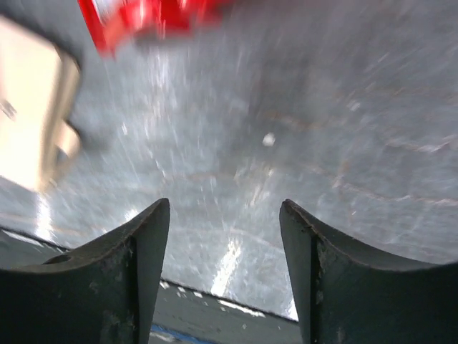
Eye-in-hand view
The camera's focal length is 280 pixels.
State whether the holder at pixel (28, 129) appears left or right of the gripper.

left

What is the depth gap between the gripper fingertips and the holder at pixel (28, 129), along the approach direction only in inches? Round it.

2

